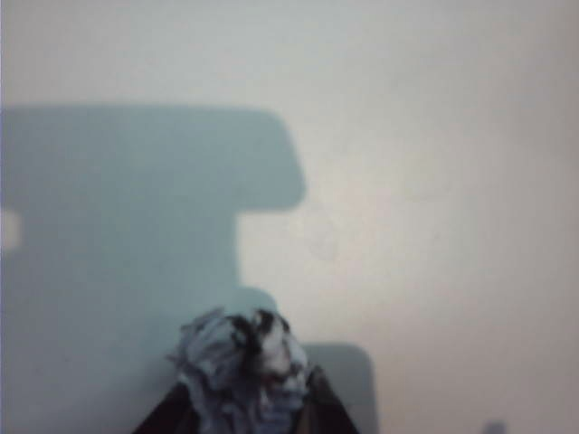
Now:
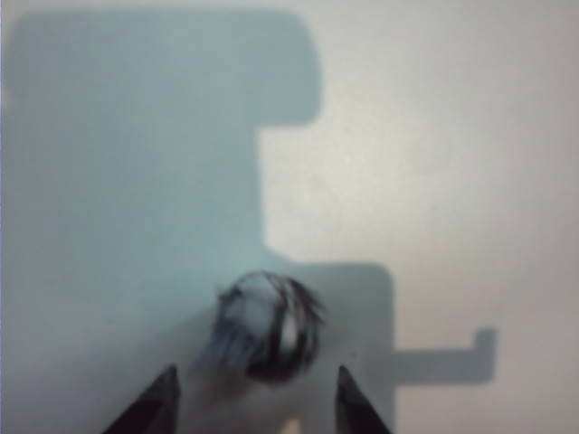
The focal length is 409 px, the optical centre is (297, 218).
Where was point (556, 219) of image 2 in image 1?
[566, 247]
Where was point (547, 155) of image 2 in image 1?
[551, 179]
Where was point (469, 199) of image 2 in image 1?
[474, 222]
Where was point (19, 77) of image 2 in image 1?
out of view
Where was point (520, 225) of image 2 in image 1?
[529, 253]
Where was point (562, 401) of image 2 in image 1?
out of view
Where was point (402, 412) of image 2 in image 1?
out of view
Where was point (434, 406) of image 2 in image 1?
out of view
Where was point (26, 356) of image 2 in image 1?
out of view
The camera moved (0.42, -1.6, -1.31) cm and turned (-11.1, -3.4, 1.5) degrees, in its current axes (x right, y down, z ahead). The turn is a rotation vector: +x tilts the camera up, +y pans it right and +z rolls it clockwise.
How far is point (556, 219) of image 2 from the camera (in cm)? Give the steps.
In image 1: (566, 247)
Lens distortion: small
Without the rotation = (566, 247) rotated by (11.1, 3.4, -1.5) degrees = (604, 159)
Shift in y = 159 - 219 = -60 px
Pixels from centre = 159 - 218 = -59 px
Depth = (focal length × move down - pixels from centre × move ahead) / shift = (409 × (-1.6) - (-59) × (-1.31)) / (-60) = (-654.4 - 77.29) / (-60) = -731.69 / (-60) = 12.2 cm
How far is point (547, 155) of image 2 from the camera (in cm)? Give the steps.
In image 1: (551, 179)
Lens distortion: small
Without the rotation = (551, 179) rotated by (11.1, 3.4, -1.5) degrees = (595, 85)
Shift in y = 85 - 155 = -70 px
Pixels from centre = 85 - 218 = -133 px
Depth = (focal length × move down - pixels from centre × move ahead) / shift = (409 × (-1.6) - (-133) × (-1.31)) / (-70) = (-654.4 - 174.23) / (-70) = -828.63 / (-70) = 11.8 cm
